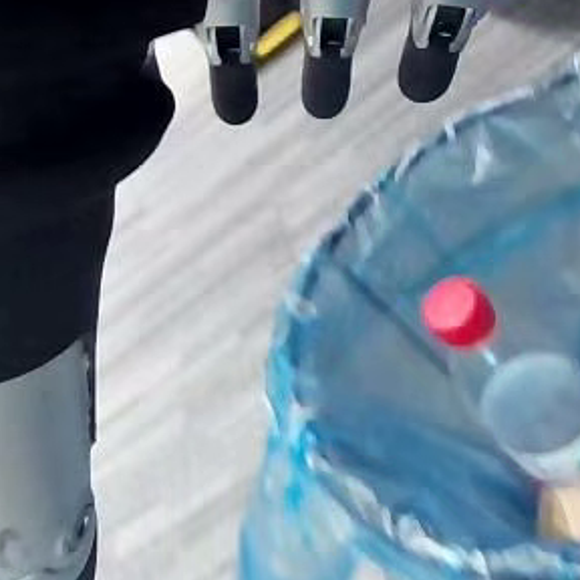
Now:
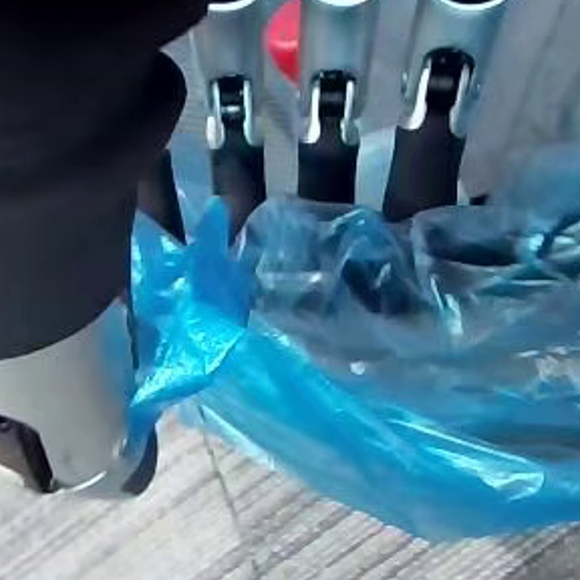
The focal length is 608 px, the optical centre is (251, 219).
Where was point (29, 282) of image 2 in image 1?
on the gripper
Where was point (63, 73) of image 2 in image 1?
on the gripper
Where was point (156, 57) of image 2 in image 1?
on the gripper
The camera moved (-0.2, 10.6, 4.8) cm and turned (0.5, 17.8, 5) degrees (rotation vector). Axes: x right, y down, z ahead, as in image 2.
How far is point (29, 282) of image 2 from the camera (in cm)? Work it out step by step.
Match in image 1: it moves with the camera, so can't triangulate
Depth ≈ 6.7 cm
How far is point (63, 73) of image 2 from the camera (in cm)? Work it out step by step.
Match in image 1: it moves with the camera, so can't triangulate
Depth ≈ 5.0 cm
